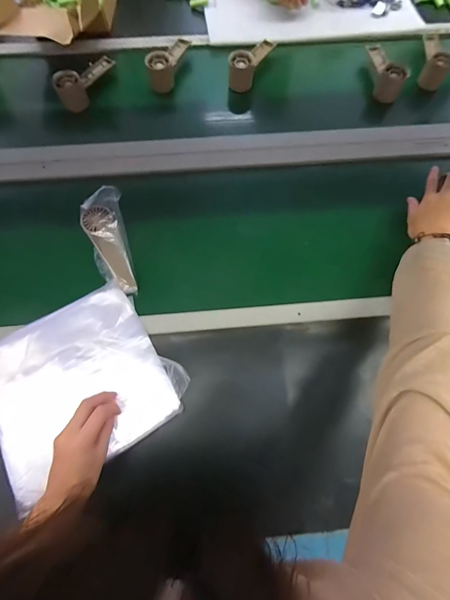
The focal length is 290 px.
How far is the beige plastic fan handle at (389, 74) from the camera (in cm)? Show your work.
Edges: (378, 44), (387, 104)
Actual size: about 14.2 cm
Size in the image = sqrt((387 - 378)^2 + (104 - 44)^2) = 61 px
Distance = focal length * actual size / size in the image = 290 * 14.2 / 61 = 67.5 cm
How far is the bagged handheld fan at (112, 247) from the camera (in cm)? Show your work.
Edges: (106, 186), (126, 295)
Actual size: about 19.4 cm
Size in the image = sqrt((126 - 106)^2 + (295 - 186)^2) = 111 px
Distance = focal length * actual size / size in the image = 290 * 19.4 / 111 = 50.7 cm
